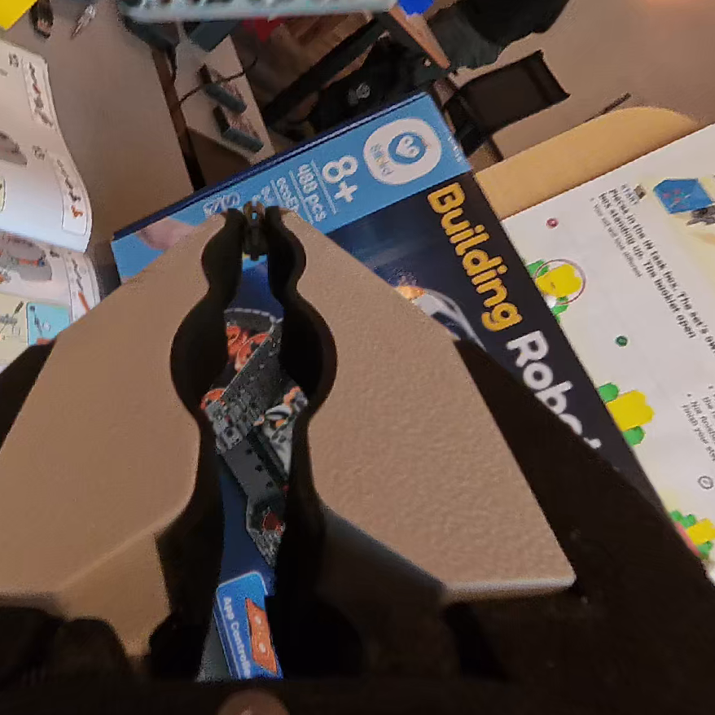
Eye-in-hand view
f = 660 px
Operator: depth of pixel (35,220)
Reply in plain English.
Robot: The camera sees pixel (35,220) at a depth of 37.2 cm.
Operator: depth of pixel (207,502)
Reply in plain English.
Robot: The camera sees pixel (207,502) at a depth of 7.5 cm.
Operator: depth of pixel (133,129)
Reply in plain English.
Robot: The camera sees pixel (133,129) at a depth of 52.4 cm.
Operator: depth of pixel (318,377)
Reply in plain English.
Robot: The camera sees pixel (318,377) at a depth of 9.5 cm.
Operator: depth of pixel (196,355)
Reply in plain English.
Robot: The camera sees pixel (196,355) at a depth of 9.7 cm.
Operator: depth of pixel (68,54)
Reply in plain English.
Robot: The camera sees pixel (68,54) at a depth of 49.3 cm.
